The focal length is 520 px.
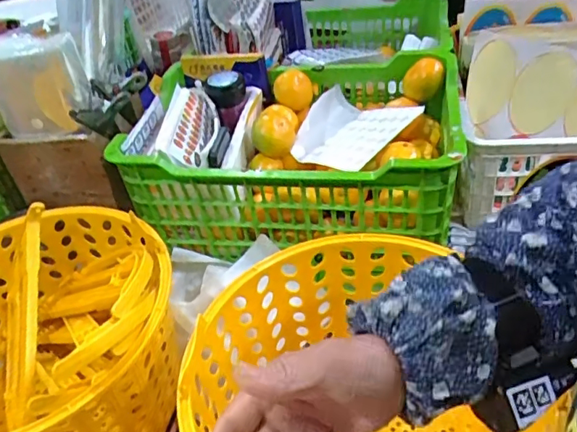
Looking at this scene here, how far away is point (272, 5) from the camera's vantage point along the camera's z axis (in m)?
1.173

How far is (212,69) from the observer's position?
3.052 feet

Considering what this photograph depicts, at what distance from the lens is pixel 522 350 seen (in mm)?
338

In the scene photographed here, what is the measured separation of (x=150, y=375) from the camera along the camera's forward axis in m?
0.591

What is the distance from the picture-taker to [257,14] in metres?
1.089

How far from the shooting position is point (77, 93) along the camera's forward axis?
75.1 cm

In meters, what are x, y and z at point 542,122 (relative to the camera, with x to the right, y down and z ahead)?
(0.468, -0.171, 0.961)

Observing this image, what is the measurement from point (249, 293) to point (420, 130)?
43.4 cm

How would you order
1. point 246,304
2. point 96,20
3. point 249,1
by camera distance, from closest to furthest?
point 246,304 < point 96,20 < point 249,1

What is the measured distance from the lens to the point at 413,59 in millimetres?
850

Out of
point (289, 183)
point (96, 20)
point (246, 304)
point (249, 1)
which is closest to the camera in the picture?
point (246, 304)

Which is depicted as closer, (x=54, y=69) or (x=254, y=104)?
(x=54, y=69)

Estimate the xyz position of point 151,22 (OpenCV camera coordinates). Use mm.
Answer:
(-382, -540, 1452)

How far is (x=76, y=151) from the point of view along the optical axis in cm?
76.9

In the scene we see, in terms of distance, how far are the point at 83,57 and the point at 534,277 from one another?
0.678 metres

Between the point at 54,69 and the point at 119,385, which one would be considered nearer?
the point at 119,385

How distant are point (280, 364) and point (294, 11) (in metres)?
1.126

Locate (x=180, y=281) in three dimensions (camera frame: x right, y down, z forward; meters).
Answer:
(-0.171, 0.104, 0.830)

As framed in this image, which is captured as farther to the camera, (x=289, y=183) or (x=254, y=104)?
(x=254, y=104)

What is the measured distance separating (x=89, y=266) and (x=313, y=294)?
0.343 meters

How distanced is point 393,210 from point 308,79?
0.343 meters

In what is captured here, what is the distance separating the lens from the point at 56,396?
0.475 m

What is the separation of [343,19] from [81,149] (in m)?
0.732
